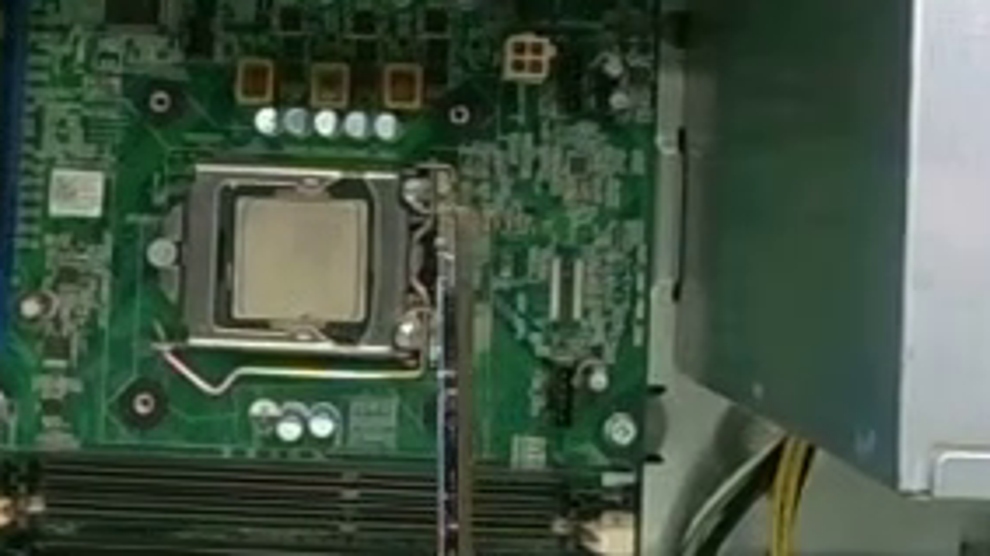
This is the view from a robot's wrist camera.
the CPU socket breadth ... 0.056 meters.
lens-to-CPU socket distance ... 0.339 meters.
